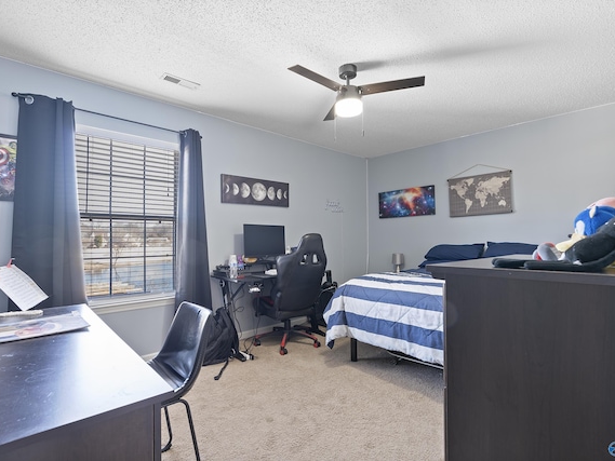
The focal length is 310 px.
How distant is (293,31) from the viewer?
2.08 metres

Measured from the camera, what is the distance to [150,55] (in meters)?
2.36

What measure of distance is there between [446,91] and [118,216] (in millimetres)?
3312

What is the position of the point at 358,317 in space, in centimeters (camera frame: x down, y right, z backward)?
(77, 45, -273)

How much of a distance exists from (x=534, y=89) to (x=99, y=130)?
4.01 m

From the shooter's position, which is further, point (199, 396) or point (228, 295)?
point (228, 295)

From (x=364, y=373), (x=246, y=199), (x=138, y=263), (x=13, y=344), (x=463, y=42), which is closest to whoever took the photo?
(x=13, y=344)

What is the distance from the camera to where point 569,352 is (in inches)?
21.3

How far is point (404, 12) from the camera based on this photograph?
1902 mm

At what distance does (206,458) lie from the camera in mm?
1651

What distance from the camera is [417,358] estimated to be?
241cm

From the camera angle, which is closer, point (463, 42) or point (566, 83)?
point (463, 42)

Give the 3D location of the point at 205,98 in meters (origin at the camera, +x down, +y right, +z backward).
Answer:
(-1.29, -0.99, -3.07)

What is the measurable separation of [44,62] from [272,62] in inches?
68.7

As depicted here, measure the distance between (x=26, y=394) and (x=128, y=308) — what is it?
229cm

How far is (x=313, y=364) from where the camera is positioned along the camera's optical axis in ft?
9.32

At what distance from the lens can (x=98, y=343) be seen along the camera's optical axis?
125 cm

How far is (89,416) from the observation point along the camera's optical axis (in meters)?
0.72

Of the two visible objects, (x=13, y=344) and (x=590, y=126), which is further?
(x=590, y=126)

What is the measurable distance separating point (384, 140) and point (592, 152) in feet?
7.69

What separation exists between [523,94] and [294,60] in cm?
229

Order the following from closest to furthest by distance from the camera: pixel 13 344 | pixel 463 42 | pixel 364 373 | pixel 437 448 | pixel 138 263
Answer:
pixel 13 344, pixel 437 448, pixel 463 42, pixel 364 373, pixel 138 263

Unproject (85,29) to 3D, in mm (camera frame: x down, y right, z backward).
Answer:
(-1312, -1442, -2071)
